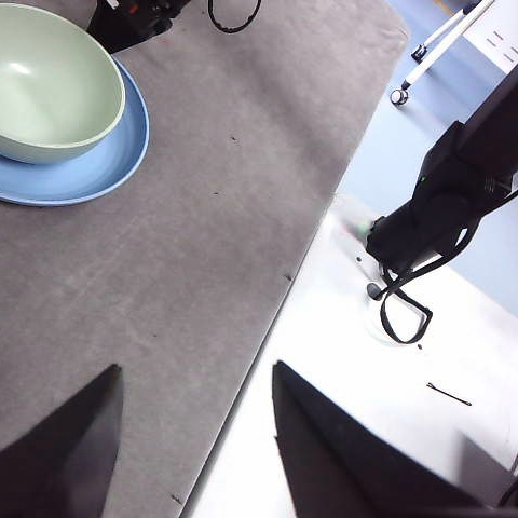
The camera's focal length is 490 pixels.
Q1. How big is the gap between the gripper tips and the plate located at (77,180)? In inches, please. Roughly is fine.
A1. 12

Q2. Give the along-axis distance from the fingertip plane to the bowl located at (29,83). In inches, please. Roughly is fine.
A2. 14

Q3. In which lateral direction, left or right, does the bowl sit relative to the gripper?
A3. left

